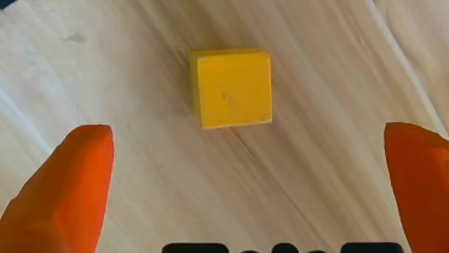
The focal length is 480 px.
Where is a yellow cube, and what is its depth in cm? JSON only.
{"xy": [231, 87], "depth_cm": 25.6}
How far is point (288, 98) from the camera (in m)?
0.306
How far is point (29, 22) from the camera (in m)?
0.267
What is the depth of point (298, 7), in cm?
29.5
